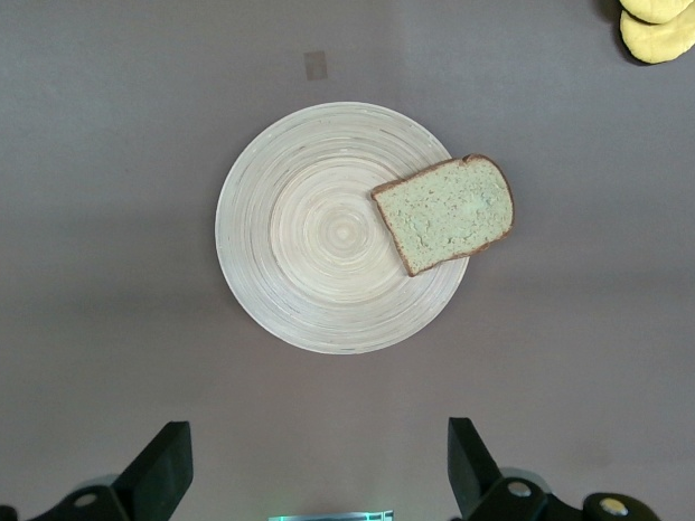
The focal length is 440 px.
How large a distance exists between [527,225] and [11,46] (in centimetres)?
63.0

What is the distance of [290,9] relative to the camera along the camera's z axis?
47.7 centimetres

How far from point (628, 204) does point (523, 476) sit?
0.431 metres

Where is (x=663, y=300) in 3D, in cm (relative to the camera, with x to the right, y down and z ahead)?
(43.7, 5.5, 59.3)

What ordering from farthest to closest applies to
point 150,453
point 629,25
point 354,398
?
point 354,398 → point 629,25 → point 150,453

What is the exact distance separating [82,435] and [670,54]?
892mm

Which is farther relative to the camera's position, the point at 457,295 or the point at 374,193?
the point at 457,295

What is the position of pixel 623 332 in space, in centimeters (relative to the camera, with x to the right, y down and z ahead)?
(39.0, 10.2, 60.4)

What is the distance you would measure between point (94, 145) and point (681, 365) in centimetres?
84.1

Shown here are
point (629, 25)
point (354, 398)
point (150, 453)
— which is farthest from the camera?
point (354, 398)

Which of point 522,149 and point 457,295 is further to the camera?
point 457,295

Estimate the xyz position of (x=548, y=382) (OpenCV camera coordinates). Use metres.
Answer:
(0.291, 0.177, 0.620)

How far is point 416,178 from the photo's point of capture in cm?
49.0

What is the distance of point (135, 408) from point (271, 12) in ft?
1.758

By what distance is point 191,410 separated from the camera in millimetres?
602

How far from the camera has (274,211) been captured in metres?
0.523

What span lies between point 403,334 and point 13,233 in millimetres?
493

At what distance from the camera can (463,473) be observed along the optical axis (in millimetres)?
127

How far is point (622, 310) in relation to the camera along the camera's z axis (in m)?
0.595

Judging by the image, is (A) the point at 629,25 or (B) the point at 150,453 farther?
(A) the point at 629,25

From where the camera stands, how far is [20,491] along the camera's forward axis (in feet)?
2.035

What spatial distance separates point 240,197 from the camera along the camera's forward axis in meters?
0.502

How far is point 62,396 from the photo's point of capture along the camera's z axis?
0.585 m
